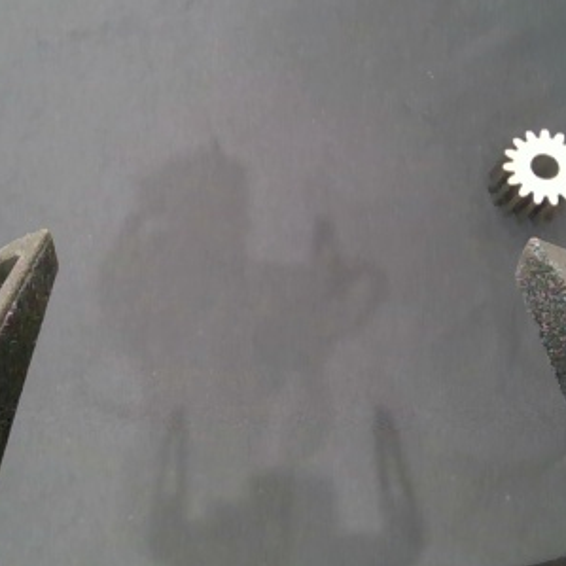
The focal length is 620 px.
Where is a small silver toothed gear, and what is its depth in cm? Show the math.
Location: (536, 176)
Edges: (516, 212), (564, 137)
Apparent size = √((564 - 516)² + (212 - 137)²) = 89 px
Actual size ≈ 4.5 cm
Depth = focal length · actual size / apparent size = 620 · 4.5 / 89 = 31.3 cm
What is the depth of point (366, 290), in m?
0.33
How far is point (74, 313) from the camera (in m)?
0.34
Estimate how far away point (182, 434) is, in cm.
31.6
